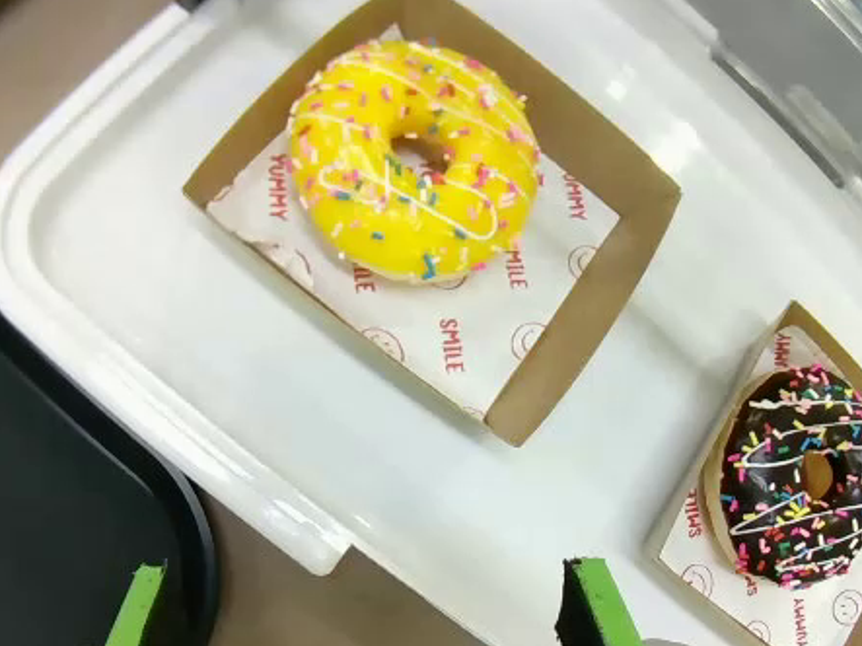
**The yellow donut is the destination. Which way should the lid-up white tray at 207,351 be pushed: left or right?**
right

**Does the yellow donut measure more than 5.3 inches in width? Write 1 for yes and 0 for no.**
0

**relative to the yellow donut, is the lid-up white tray at 207,351 down or up in the photo**
down

